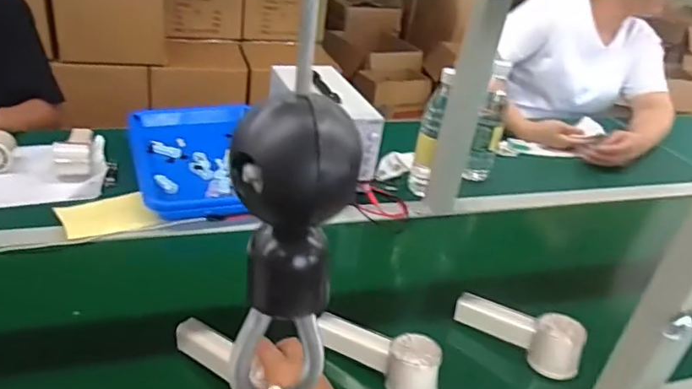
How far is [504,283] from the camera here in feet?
4.455

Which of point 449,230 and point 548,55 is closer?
point 449,230

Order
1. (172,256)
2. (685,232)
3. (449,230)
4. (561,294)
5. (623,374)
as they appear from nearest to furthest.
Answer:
(685,232), (623,374), (172,256), (449,230), (561,294)

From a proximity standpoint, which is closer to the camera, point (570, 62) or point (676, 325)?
point (676, 325)

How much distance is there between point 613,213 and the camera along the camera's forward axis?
1289mm

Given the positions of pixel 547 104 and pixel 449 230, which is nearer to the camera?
pixel 449 230

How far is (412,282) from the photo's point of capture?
1193 millimetres

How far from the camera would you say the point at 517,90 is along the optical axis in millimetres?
1409

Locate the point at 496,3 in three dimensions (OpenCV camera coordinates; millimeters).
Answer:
(207, -266, 819)

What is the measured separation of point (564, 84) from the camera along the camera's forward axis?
1412mm

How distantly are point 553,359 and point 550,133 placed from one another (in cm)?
69.3

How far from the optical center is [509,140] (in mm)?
1247

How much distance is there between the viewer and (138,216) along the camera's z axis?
82.2 cm

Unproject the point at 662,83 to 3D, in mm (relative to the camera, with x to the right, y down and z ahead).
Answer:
(753, -266, 1438)

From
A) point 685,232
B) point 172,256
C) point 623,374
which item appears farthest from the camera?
point 172,256

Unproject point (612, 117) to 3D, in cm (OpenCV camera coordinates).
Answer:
(65.2, -18.8, 146.9)

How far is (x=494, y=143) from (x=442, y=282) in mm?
342

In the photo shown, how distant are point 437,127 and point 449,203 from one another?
0.131 metres

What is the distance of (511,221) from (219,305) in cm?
75.9

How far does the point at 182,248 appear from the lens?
2.458 ft

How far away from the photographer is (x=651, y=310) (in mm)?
573

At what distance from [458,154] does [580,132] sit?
0.452m

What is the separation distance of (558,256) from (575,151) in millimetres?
247
